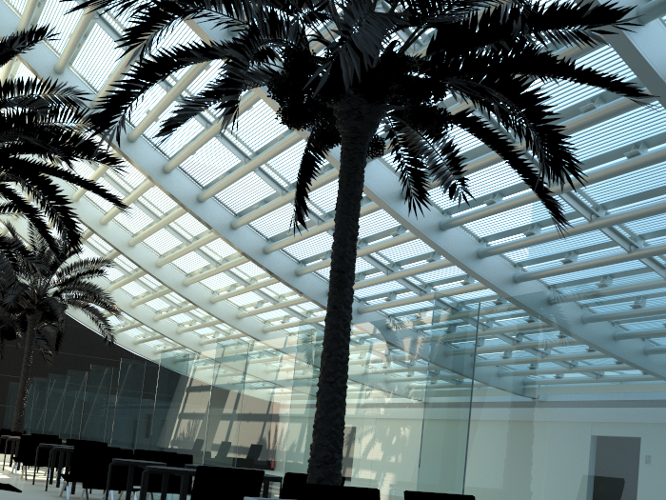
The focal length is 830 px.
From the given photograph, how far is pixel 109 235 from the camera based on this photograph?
24706 mm

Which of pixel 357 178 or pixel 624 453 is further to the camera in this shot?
pixel 357 178

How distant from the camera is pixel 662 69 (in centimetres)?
941

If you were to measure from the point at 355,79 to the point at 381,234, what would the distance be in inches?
398

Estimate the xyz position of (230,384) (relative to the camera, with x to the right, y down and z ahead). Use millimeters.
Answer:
(-1534, 2003, 12402)

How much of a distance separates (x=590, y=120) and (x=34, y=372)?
96.9ft

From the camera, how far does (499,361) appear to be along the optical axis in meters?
7.25

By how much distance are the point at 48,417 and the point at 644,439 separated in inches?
864

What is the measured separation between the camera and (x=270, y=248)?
19.8 metres

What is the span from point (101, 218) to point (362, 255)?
10051 millimetres

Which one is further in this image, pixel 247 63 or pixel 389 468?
pixel 389 468

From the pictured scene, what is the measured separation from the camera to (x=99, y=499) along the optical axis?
44.0 ft

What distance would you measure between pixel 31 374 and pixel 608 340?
1284 inches

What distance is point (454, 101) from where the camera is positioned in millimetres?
12699

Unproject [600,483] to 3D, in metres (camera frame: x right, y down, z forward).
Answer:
(1.99, 1.71, 5.88)

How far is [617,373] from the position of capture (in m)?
6.00

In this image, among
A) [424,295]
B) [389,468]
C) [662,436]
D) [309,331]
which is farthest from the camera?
[424,295]

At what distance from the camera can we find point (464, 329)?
7.59 metres

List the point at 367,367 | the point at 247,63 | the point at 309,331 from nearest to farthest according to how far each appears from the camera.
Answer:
1. the point at 247,63
2. the point at 367,367
3. the point at 309,331

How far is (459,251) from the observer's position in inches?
602

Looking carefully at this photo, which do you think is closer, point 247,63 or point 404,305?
point 247,63

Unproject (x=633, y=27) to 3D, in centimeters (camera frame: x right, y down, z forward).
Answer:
(325, -238, 926)

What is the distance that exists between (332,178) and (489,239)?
3112mm
